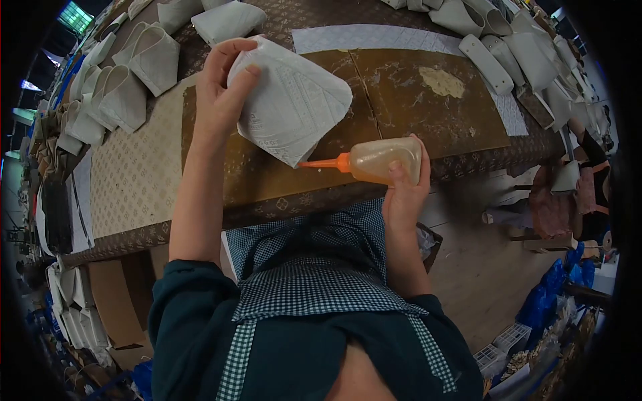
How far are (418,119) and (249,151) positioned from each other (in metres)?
0.34

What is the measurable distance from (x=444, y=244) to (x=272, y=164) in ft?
3.87

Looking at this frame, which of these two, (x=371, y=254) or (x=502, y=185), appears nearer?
(x=371, y=254)

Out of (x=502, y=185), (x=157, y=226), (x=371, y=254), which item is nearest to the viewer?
(x=157, y=226)

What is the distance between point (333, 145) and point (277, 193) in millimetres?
133

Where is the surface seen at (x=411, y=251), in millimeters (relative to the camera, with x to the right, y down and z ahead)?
(161, 85, 304)

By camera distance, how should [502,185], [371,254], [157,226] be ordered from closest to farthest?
[157,226] < [371,254] < [502,185]

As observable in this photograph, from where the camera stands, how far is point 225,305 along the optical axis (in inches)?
8.34

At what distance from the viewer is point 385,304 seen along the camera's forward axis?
0.23 meters

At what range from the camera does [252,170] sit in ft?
1.18

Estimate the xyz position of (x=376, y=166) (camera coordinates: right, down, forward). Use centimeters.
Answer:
(8.6, -4.6, 27.0)

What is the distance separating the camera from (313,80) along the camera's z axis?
208mm

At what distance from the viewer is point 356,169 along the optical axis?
0.943 ft

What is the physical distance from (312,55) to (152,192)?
0.48 meters

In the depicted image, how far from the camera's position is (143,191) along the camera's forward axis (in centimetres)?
37.3

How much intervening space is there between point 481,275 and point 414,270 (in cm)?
117.2

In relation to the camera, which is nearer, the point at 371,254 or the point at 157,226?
the point at 157,226

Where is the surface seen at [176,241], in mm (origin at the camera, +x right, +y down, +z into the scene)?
(-198, 60, 244)

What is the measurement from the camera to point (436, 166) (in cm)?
35.7

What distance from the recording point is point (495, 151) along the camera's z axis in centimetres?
34.9

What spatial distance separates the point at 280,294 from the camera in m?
0.25

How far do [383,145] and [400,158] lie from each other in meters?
0.03
